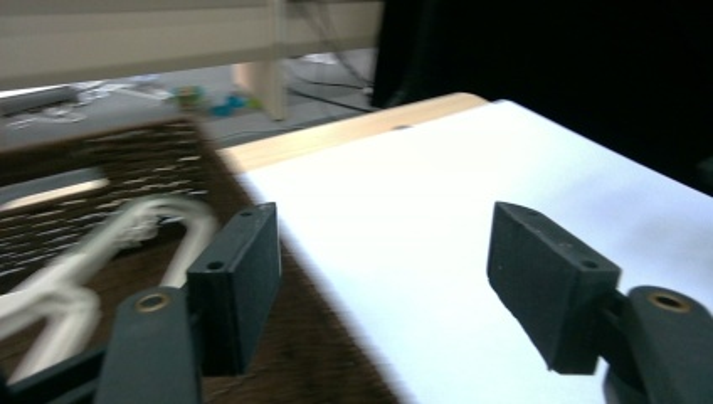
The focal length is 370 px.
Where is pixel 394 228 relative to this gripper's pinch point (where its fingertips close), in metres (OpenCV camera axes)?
(0.032, 0.021, 0.295)

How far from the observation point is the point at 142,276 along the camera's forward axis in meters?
0.314

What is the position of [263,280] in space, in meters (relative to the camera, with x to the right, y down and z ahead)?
(-0.022, 0.019, 0.088)

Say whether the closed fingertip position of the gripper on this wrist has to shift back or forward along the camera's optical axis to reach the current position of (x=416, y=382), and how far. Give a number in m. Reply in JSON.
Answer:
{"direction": "forward", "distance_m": 0.165}

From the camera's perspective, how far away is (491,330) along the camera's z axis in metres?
0.319

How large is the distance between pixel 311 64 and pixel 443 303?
236.8 centimetres

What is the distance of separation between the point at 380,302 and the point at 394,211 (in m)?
0.130

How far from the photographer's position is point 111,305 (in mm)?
289

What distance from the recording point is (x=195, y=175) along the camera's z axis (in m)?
0.350

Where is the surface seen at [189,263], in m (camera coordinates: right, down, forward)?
(-0.148, 0.054, 0.320)

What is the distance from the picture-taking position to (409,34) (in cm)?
151.5

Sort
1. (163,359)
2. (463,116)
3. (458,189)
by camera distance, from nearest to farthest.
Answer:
1. (163,359)
2. (458,189)
3. (463,116)

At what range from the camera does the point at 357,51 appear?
2.002 metres

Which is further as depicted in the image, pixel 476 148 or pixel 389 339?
pixel 476 148

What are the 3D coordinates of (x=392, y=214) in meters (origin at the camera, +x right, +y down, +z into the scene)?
(0.042, 0.014, 0.427)

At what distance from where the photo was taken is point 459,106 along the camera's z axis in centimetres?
72.4

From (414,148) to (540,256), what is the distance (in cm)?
47.6

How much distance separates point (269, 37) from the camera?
1663 millimetres

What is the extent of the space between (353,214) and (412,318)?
0.470 ft

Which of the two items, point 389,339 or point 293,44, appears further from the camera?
point 293,44

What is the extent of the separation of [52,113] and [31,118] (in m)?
0.086

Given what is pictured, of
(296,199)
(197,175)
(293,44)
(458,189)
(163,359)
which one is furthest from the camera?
(293,44)

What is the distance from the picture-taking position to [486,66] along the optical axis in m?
1.274

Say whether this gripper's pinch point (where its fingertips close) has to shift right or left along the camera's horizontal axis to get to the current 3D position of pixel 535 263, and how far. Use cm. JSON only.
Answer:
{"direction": "right", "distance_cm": 3.1}

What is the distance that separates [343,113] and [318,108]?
0.485ft

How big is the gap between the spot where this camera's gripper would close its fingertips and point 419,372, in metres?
0.216
